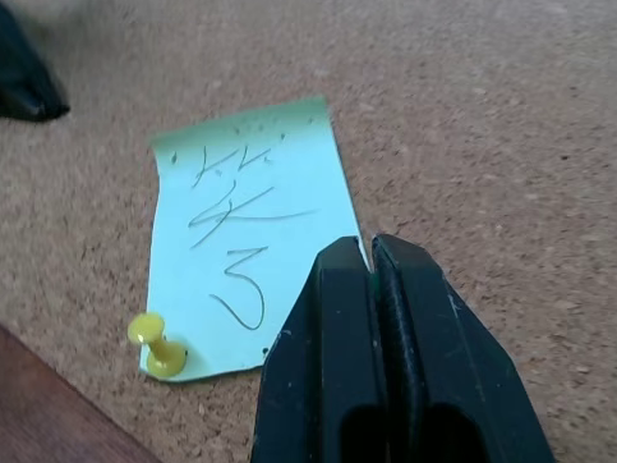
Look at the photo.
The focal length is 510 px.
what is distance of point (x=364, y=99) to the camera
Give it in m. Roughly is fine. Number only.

0.16

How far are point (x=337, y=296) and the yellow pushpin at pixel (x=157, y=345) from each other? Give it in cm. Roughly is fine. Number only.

4

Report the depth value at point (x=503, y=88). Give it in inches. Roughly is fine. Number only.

6

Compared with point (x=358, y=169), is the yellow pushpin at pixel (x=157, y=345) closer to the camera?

Yes.

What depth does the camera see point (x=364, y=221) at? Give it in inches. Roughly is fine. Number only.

5

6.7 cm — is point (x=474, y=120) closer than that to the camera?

No.

